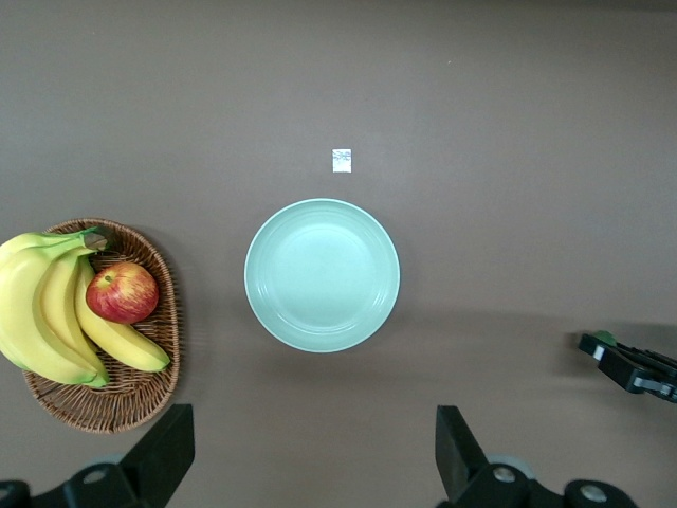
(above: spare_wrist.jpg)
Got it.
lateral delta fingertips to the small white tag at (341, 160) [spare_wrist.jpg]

right: 1.0 cm

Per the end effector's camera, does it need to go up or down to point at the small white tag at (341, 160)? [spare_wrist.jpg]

up

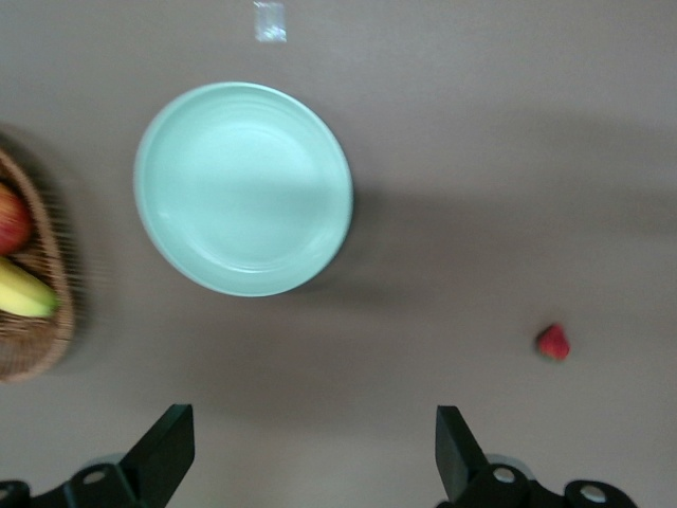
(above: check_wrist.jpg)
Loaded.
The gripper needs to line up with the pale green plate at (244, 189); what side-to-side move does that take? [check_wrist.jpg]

left: 8.4 cm

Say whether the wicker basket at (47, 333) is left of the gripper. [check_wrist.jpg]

yes

